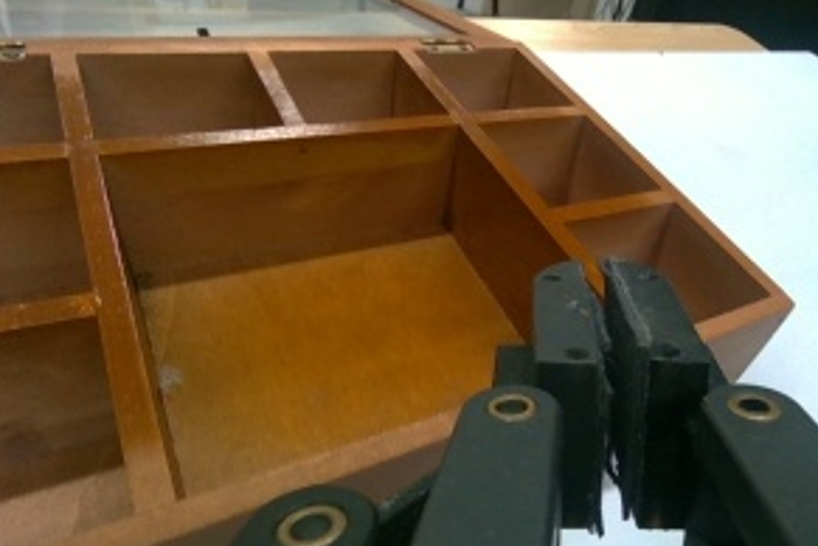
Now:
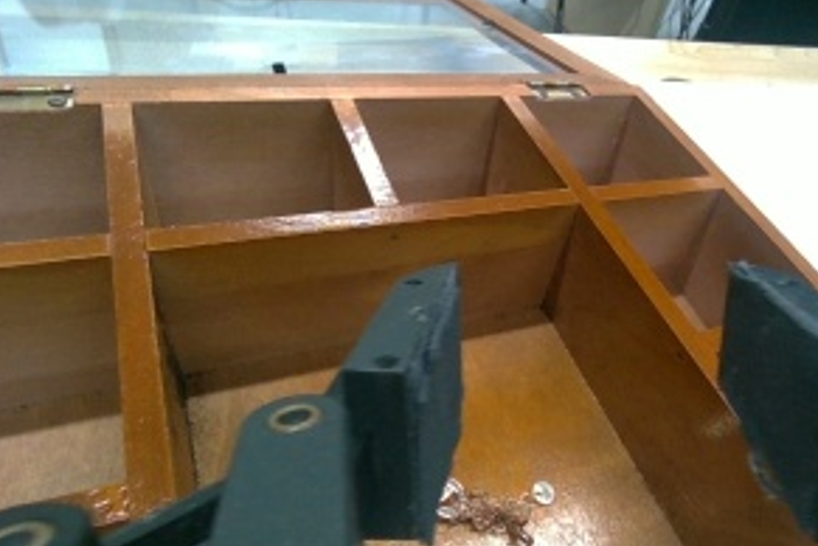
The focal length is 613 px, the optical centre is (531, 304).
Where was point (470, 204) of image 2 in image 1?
[366, 124]
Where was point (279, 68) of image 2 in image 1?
[203, 32]
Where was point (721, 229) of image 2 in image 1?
[589, 152]
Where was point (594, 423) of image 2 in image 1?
[484, 304]
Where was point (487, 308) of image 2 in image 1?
[393, 221]
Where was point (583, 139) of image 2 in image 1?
[474, 86]
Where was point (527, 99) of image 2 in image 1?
[419, 52]
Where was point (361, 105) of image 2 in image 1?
[274, 56]
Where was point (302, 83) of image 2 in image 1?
[223, 41]
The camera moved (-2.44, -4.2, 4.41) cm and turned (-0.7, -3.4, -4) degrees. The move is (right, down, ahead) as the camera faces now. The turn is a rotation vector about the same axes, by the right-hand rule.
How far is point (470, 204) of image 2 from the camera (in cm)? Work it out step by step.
In image 1: (366, 124)
Lens distortion: small
Corrected for the turn = (366, 124) rotated by (0.7, 3.4, 4) degrees = (417, 109)
Disparity in y = 109 − 204 = -95 px
Pixels from centre = 109 − 304 = -195 px
Depth = (focal length × move down − pixels from centre × move ahead) / disparity = (613 × (-4.2) − (-195) × 4.41) / (-95) = (-2574.6 − (-859.95)) / (-95) = -1714.65 / (-95) = 18.0 cm
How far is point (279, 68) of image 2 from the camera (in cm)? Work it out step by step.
In image 1: (203, 32)
Lens distortion: small
Corrected for the turn = (203, 32) rotated by (0.7, 3.4, 4) degrees = (266, 10)
Disparity in y = 10 − 68 = -58 px
Pixels from centre = 10 − 304 = -294 px
Depth = (focal length × move down − pixels from centre × move ahead) / disparity = (613 × (-4.2) − (-294) × 4.41) / (-58) = (-2574.6 − (-1296.54)) / (-58) = -1278.06 / (-58) = 22.0 cm
